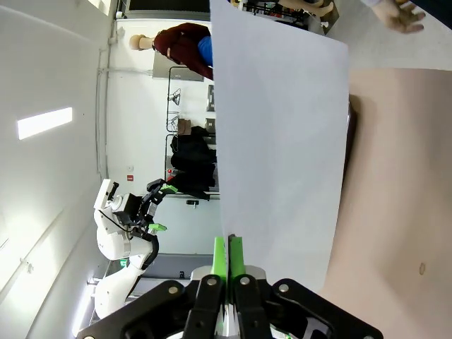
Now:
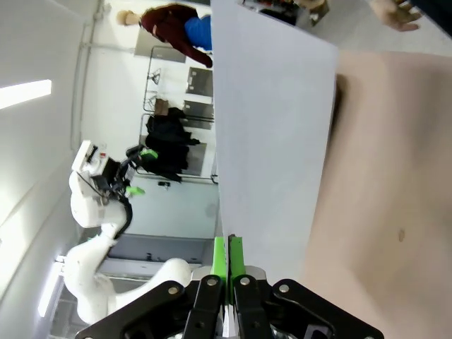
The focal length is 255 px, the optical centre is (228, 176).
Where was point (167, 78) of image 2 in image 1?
[187, 98]
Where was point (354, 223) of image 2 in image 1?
[375, 251]
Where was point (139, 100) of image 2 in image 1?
[162, 121]
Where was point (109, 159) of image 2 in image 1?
[130, 195]
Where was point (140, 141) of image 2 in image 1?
[166, 162]
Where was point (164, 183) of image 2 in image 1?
[193, 201]
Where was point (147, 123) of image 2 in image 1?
[171, 144]
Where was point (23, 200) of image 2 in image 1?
[53, 224]
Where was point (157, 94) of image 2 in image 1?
[178, 115]
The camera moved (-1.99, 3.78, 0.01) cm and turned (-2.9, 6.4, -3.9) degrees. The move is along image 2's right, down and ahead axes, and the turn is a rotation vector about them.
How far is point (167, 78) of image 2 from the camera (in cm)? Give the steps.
Match in image 1: (187, 98)
Lens distortion: too large to triangulate
Depth ≈ 370.4 cm
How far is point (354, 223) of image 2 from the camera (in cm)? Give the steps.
Match in image 1: (375, 251)
Lens distortion: too large to triangulate
Depth ≈ 36.6 cm
